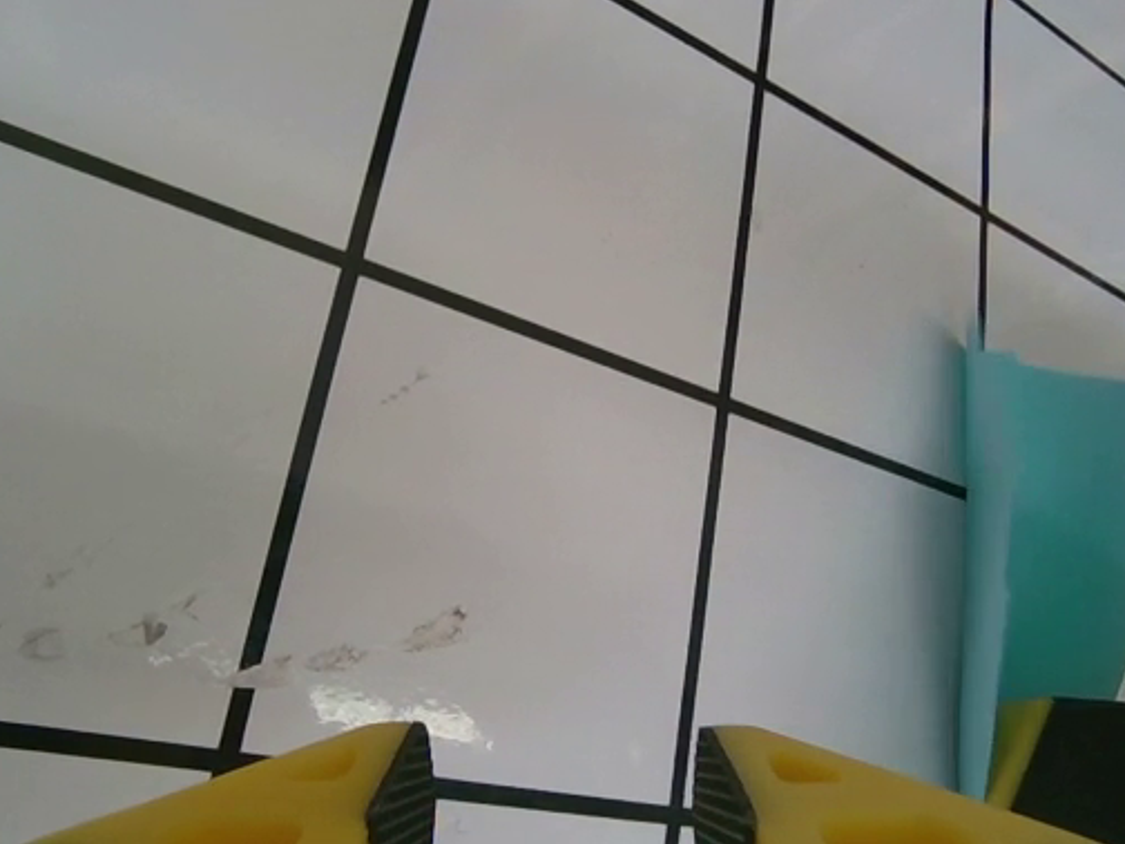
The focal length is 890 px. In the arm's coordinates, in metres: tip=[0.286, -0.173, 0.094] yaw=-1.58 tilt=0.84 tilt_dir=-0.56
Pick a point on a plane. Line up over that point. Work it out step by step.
Plane: at (1072, 505)
Where the gripper would land: (329, 710)
Offset right in the picture: about 0.230 m
Offset up in the picture: about 0.056 m
Picture right, in the arm's axes = (cos(yaw), sin(yaw)) = (cos(-1.58), sin(-1.58)) = (-0.009, -1.000)
Picture up, in the arm's axes = (-sin(yaw), cos(yaw)) = (1.000, -0.009)
Move = offset right * picture right + offset up * picture up = 0.230 * (-0.009, -1.000) + 0.056 * (1.000, -0.009) = (0.054, -0.231) m
Target = tip + move = (0.286, -0.173) + (0.054, -0.231) = (0.340, -0.404) m
Length of the move = sqrt(0.054^2 + (-0.231)^2) = 0.237 m
Lined up before moving (within 0.02 m)? 0.237 >= 0.02, so no
